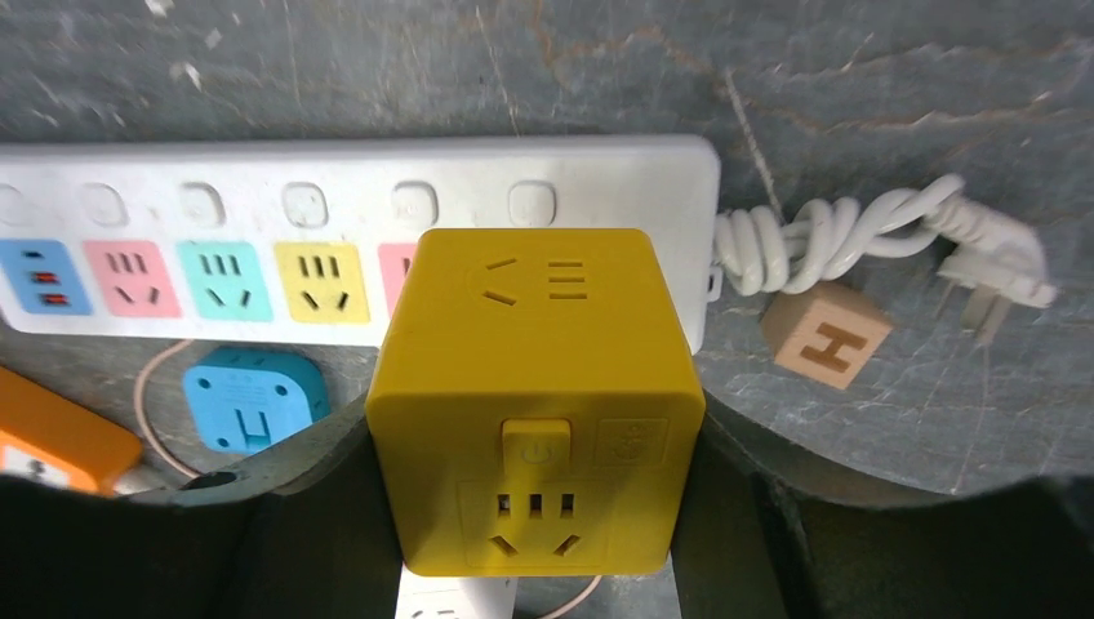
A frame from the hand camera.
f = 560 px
(1) I'd like the distance from the camera to the yellow cube adapter @ (533, 405). [millimetres]
Solution: 95
(2) What's the length of the vector from the yellow cube adapter @ (533, 405) to the white power strip @ (207, 241), in millimetres?
Solution: 179
(3) Measured side to side, is the yellow cube adapter @ (533, 405) larger than 100 mm?
Solution: no
(4) How much distance separates the camera from the white power strip @ (207, 241), in millimetres?
Solution: 213
(5) Please report the distance between the lens and the blue adapter @ (256, 392). [millimetres]
Solution: 263
